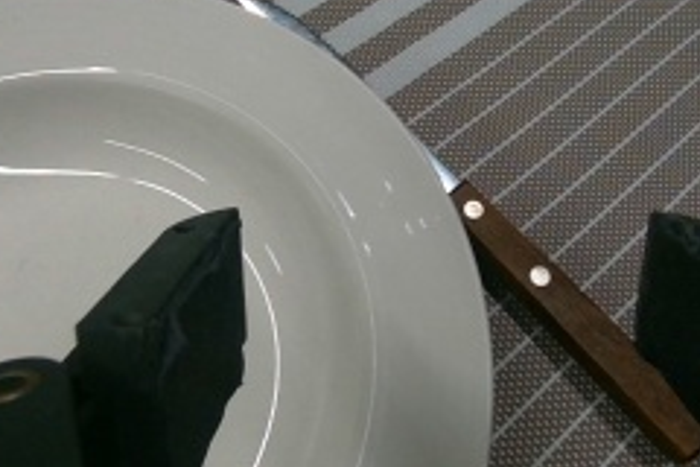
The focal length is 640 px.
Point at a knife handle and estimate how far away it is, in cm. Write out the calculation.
Position in the image: (570, 319)
Edges: (454, 189), (699, 451)
Apparent span = sqrt((699 - 454)**2 + (451 - 189)**2) = 359 px
Actual span ~ 9.7 cm
Distance from the camera = focal length * actual span / apparent span = 640 * 9.7 / 359 = 17.3 cm
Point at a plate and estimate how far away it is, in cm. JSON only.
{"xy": [65, 156], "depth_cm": 18.0}
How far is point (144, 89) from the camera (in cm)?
17.7
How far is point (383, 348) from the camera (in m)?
0.15
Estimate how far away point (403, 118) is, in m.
0.21
